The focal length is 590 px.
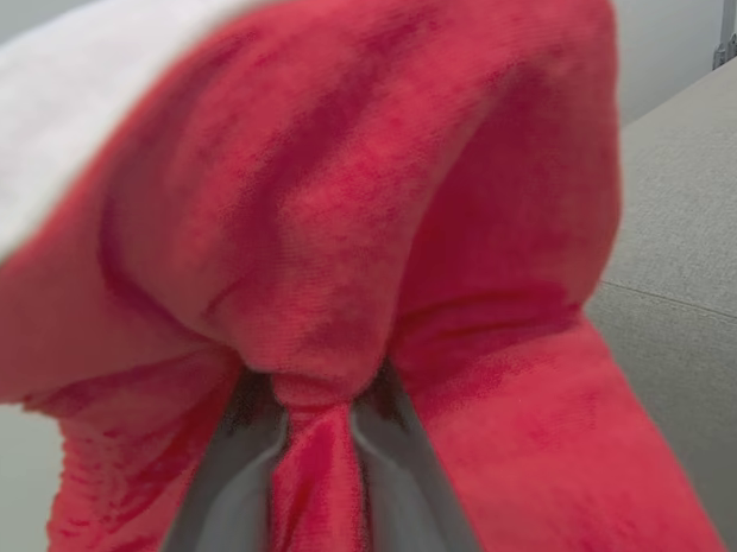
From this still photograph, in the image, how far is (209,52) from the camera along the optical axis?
6.6cm

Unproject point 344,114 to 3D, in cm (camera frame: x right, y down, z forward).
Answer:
(-0.3, -1.9, 6.8)

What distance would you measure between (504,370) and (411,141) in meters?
0.041

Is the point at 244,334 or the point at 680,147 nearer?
the point at 244,334

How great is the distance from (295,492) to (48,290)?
0.132 ft

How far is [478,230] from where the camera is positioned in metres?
0.085

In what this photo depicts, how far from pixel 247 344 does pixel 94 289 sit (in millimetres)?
21

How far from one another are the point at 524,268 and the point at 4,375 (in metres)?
0.076

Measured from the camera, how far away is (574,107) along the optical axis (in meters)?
0.077

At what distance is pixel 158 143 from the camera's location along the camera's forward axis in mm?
68

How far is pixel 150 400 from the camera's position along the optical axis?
0.090 meters

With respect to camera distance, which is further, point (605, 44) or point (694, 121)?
point (694, 121)

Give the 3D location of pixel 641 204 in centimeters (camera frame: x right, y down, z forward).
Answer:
(23.7, -6.2, 52.2)

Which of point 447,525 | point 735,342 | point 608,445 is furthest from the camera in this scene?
point 735,342

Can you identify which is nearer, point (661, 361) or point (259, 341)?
point (259, 341)

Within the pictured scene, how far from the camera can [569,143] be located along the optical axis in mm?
80

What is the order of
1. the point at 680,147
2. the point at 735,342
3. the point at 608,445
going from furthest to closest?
the point at 680,147
the point at 735,342
the point at 608,445

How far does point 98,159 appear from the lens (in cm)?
6.7

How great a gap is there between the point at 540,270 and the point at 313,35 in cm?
4.9

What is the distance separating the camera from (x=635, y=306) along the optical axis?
1.497 feet

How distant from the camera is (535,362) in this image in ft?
0.303

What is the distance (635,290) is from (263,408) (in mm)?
438

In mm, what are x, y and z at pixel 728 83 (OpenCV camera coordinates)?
(423, -226, 712)
